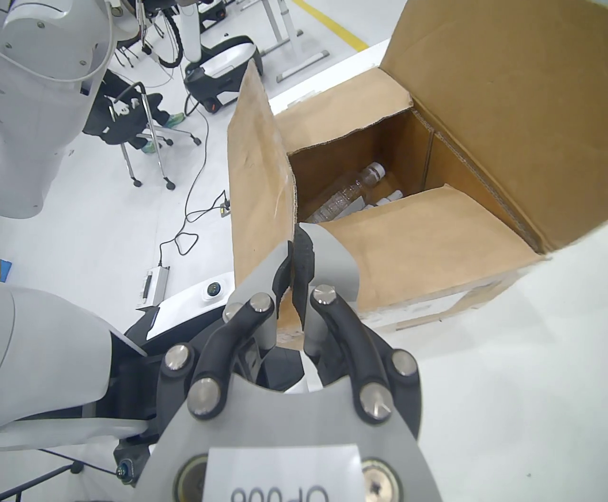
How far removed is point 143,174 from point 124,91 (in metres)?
0.784

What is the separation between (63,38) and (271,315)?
324 mm

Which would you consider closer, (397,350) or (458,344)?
(397,350)

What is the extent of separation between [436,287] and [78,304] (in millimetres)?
2193

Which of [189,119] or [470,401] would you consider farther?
[189,119]

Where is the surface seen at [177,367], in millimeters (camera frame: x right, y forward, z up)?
(-34, 66, -37)

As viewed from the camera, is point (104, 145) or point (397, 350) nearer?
point (397, 350)

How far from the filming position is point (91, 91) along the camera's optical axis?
246 millimetres

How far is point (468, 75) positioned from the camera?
192 mm

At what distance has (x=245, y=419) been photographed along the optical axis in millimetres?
53

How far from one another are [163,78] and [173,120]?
4.276 ft

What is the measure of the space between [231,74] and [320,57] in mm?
750

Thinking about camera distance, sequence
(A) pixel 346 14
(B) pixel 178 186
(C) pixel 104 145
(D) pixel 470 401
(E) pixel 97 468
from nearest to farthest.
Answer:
1. (D) pixel 470 401
2. (E) pixel 97 468
3. (B) pixel 178 186
4. (A) pixel 346 14
5. (C) pixel 104 145

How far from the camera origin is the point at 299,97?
2.060 feet

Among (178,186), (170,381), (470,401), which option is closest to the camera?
(170,381)

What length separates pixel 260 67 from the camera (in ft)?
6.251

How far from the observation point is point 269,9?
1.947 metres

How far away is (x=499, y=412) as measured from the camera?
219mm

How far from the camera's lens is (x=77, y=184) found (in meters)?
2.475

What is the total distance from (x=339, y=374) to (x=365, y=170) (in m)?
0.343

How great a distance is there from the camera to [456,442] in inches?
8.74

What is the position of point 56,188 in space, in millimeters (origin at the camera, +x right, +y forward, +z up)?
(-2923, 2667, 674)

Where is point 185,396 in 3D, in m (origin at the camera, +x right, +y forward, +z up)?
(-0.030, 0.061, -0.042)
